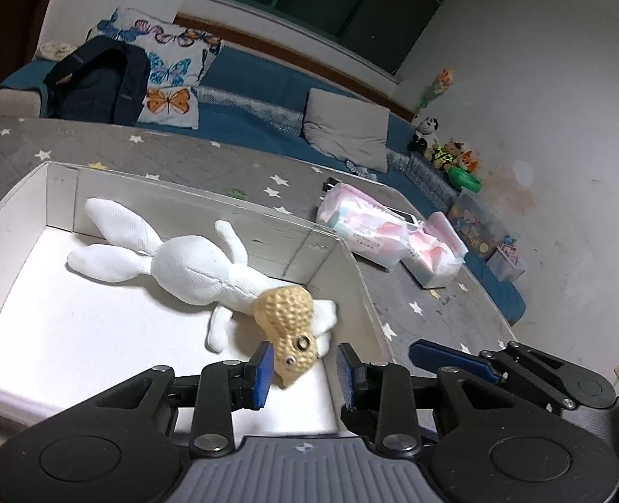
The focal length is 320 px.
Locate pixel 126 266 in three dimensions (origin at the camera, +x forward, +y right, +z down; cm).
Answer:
(22.2, -14.2, 1.0)

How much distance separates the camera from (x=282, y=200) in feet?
1.521

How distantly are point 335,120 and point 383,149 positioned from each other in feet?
1.308

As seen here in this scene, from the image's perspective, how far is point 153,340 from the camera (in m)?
0.207

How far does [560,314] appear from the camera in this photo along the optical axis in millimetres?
1513

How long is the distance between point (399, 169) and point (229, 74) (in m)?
1.389

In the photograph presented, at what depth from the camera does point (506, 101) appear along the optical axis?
72.64 inches

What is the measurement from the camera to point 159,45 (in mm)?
1133

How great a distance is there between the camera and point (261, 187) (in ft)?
1.524

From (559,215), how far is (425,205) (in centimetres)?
91.4

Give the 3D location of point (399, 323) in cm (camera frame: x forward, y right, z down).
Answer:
(37.1, 10.8, 8.6)

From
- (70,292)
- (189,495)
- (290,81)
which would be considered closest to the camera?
(189,495)

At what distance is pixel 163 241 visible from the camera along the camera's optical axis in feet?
0.842

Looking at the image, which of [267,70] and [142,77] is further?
[267,70]

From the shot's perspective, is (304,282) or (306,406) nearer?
(306,406)

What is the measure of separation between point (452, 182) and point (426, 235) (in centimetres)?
178.9

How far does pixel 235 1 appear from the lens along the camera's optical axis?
5.685 ft

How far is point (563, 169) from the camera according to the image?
153.5 centimetres

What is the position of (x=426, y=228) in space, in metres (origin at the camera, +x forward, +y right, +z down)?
(0.533, 0.203, -0.041)

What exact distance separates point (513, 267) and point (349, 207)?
5.595ft

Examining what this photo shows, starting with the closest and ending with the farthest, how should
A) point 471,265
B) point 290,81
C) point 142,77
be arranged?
point 142,77 → point 471,265 → point 290,81

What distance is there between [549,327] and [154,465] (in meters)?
2.196

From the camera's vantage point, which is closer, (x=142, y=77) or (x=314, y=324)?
(x=314, y=324)
